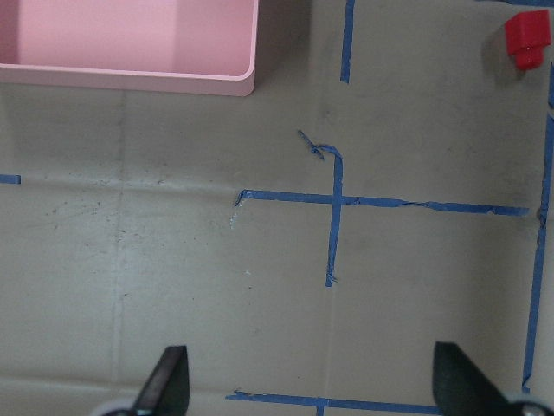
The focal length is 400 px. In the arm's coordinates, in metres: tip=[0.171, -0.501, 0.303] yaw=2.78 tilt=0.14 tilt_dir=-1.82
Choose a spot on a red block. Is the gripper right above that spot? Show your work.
Red block: pixel (528, 29)
Where the gripper would land: (294, 264)
Offset right in the picture ≈ 0.254 m
Offset up in the picture ≈ 0.247 m
Picture right, in the arm's axes = (cos(yaw), sin(yaw)) = (cos(2.78), sin(2.78)) = (-0.935, 0.354)
Picture up, in the arm's axes = (-sin(yaw), cos(yaw)) = (-0.354, -0.935)
Move = offset right · picture right + offset up · picture up = 0.254 · (-0.935, 0.354) + 0.247 · (-0.354, -0.935) = (-0.325, -0.141) m
Goal = tip + move = (0.171, -0.501) + (-0.325, -0.141) = (-0.154, -0.642) m
Distance to move = √((-0.325)² + (-0.141)²) = 0.354 m
Lined up (within 0.02 m)? 0.354 ≥ 0.02, so no
